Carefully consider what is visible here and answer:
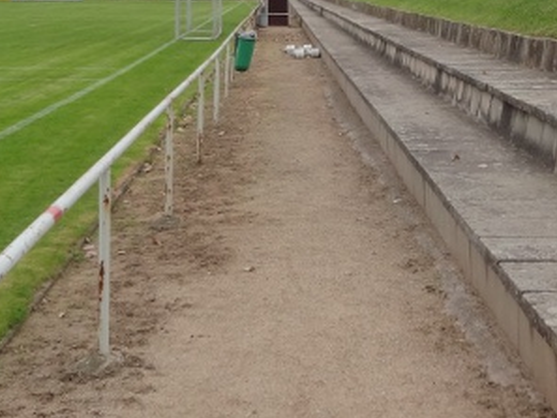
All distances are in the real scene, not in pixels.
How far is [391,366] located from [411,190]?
460 cm

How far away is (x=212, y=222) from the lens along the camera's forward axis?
9.61 m

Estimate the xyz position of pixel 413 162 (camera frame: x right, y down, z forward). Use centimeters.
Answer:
(104, -36, 996)

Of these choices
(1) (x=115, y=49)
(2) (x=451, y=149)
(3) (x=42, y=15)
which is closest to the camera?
(2) (x=451, y=149)

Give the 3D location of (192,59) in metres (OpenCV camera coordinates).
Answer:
(-1.70, -2.99, 26.13)

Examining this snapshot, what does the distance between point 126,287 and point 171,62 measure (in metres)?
18.0

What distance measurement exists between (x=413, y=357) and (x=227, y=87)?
45.5 feet

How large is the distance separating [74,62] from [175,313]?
61.7 feet

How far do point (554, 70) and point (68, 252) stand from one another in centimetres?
644

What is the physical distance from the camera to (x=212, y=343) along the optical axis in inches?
251

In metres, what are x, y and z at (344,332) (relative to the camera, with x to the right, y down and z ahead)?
(0.33, 0.62, 6.52)

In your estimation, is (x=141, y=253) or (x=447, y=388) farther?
(x=141, y=253)

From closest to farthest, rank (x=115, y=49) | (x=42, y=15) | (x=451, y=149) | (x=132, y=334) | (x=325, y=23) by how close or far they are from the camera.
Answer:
(x=132, y=334)
(x=451, y=149)
(x=115, y=49)
(x=325, y=23)
(x=42, y=15)

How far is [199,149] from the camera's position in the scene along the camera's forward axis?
1295 cm

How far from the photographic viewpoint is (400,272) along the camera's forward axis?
784 cm

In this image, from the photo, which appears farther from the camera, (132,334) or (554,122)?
(554,122)

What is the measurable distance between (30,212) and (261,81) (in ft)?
44.6

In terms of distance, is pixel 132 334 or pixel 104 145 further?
pixel 104 145

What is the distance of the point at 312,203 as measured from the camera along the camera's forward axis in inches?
410

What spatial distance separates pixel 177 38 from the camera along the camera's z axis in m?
32.9

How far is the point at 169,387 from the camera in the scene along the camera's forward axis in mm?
5698

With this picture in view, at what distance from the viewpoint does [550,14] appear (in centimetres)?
1673

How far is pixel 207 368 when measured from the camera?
5.97 metres
